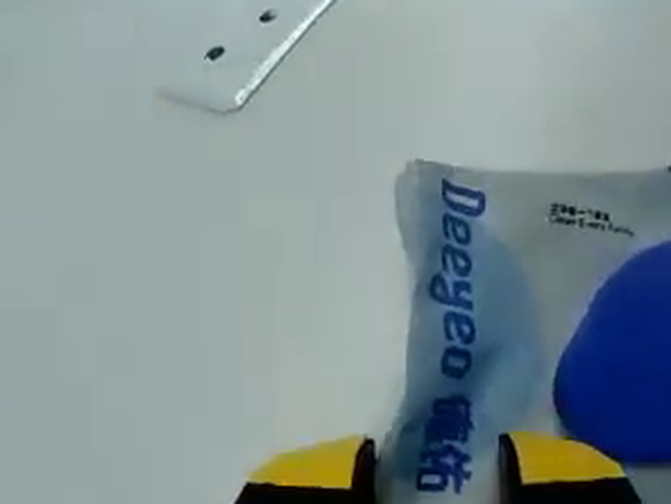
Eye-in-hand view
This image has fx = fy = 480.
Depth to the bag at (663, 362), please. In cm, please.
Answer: Its depth is about 11.3 cm.
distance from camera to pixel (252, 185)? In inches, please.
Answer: The camera is 7.1 in from pixel (252, 185).
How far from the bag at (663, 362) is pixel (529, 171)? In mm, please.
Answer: That's roughly 85 mm.
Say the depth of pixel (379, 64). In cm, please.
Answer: Depth: 20.0 cm.
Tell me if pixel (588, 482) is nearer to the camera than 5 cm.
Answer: no
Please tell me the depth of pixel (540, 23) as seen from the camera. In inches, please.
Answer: 7.8 in, roughly.
